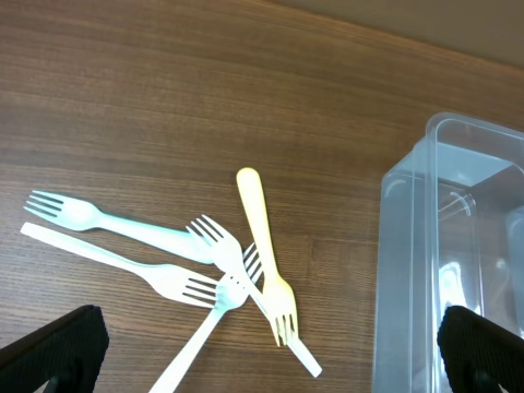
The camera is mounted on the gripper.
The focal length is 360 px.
Where's the yellow fork at [260, 246] relative to the claw, left or right? Left.
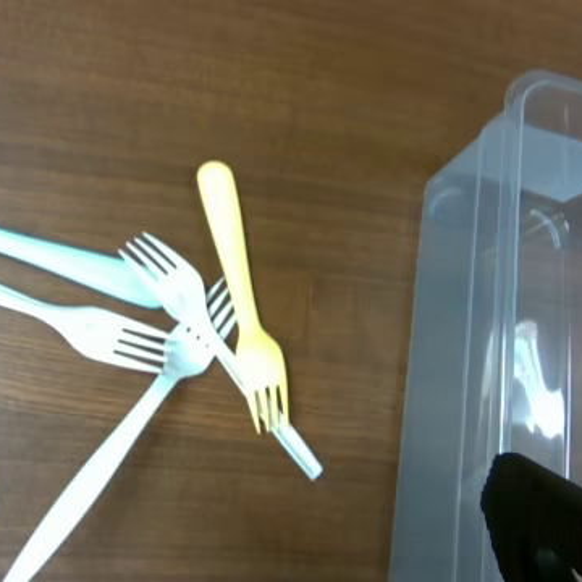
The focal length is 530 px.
Where's the forks at [185, 324] relative to the claw, left or right? Left.
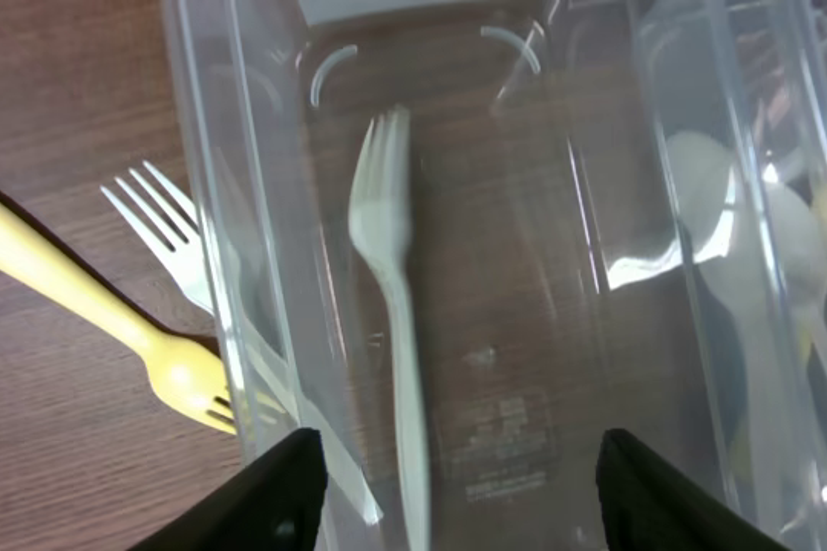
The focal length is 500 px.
Where's the yellow fork at [106, 312] relative to the claw, left or right? Left.
